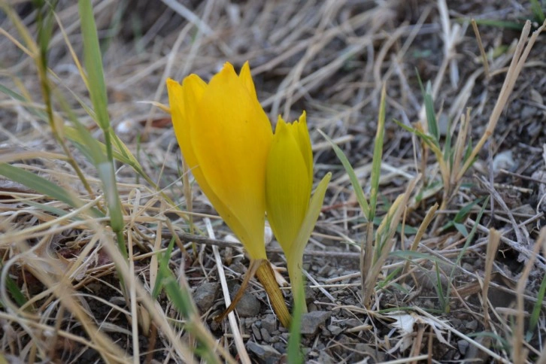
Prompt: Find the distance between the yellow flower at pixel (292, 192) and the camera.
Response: 204mm

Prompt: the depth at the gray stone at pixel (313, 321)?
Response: 216mm

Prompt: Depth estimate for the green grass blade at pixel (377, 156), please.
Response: 222mm

